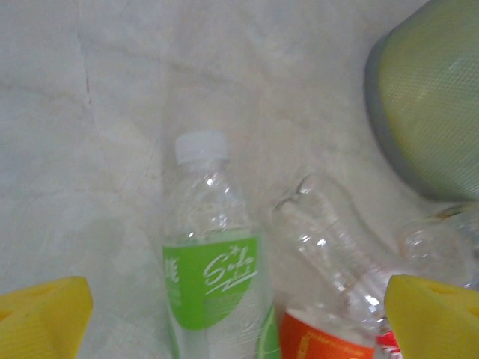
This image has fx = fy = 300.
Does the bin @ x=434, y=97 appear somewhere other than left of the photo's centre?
yes
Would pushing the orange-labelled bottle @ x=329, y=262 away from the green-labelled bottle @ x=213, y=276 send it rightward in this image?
yes
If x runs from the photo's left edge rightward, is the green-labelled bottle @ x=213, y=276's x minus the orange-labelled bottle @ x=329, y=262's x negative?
yes
